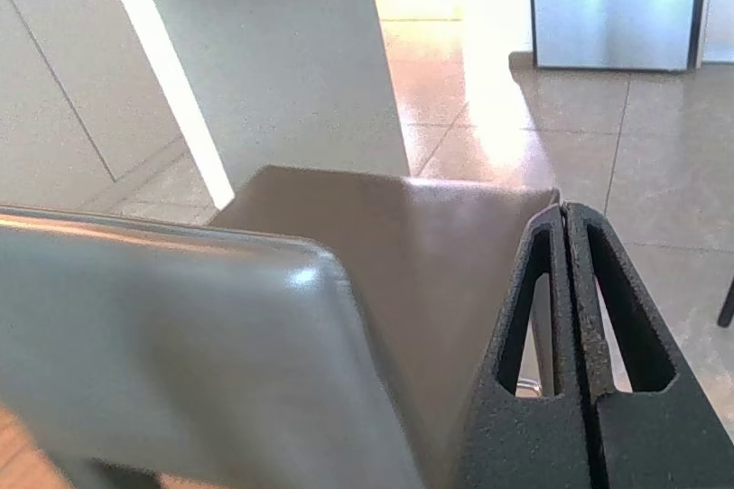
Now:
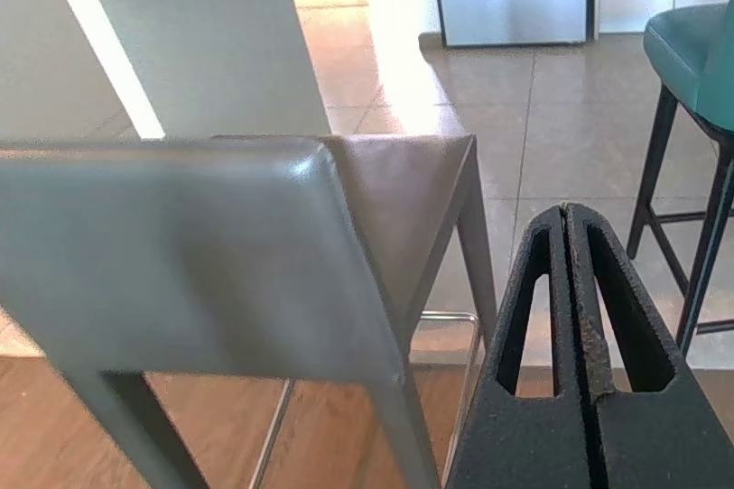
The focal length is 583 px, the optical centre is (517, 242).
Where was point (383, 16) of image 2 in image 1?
[475, 34]
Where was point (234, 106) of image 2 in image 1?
[302, 127]
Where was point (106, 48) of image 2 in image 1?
[163, 64]
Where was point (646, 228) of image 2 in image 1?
out of view
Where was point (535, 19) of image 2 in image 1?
[634, 43]
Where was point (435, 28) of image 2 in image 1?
[528, 47]
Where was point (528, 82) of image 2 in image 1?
[621, 111]
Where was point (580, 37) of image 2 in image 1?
[680, 65]
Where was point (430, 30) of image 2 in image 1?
[522, 49]
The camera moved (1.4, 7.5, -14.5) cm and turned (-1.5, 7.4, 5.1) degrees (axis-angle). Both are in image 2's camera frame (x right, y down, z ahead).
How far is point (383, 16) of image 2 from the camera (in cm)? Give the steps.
In image 1: (475, 34)
Lens distortion: small
Without the rotation = (475, 34) rotated by (1.5, -7.4, -5.1) degrees = (378, 20)
Disparity in x = 378 - 383 = -5 px, too small to triangulate
Depth ~ 299.4 cm
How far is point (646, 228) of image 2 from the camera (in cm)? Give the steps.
In image 1: out of view, so can't triangulate
Depth ~ 157.0 cm
